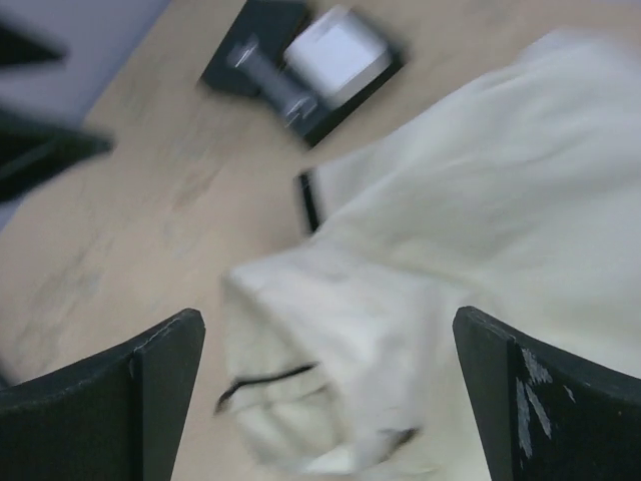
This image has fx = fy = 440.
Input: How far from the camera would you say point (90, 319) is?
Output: 520 millimeters
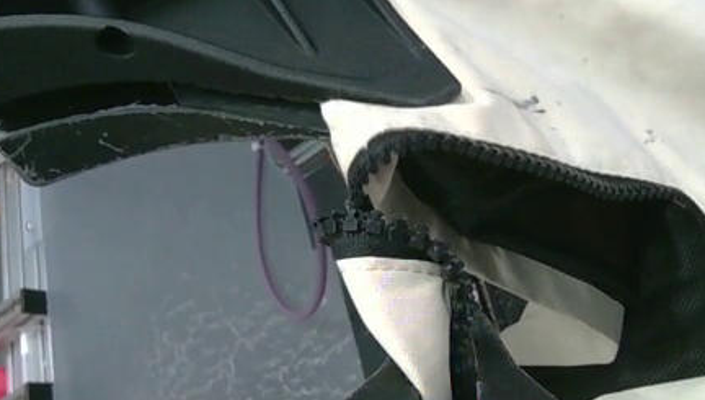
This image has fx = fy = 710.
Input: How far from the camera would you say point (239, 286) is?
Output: 654 millimeters
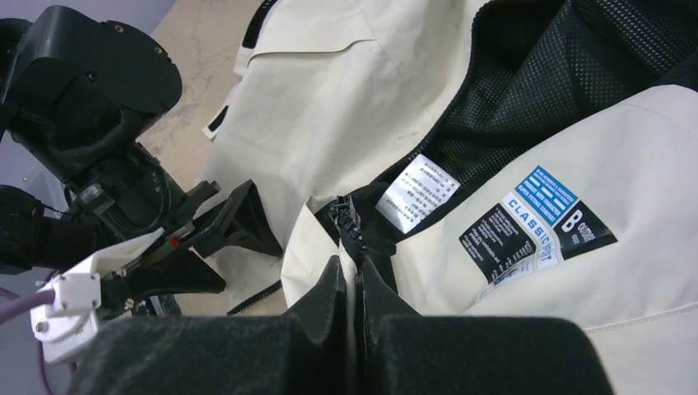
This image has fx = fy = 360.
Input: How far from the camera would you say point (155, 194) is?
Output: 259 millimeters
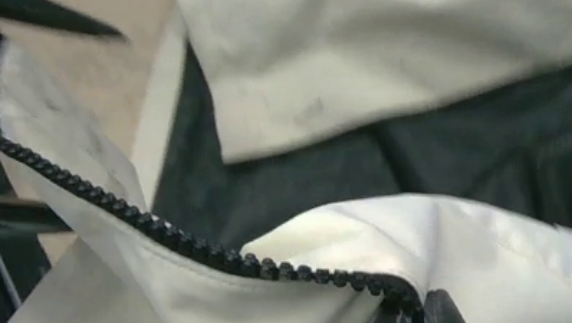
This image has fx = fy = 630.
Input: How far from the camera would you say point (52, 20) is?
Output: 223 millimeters
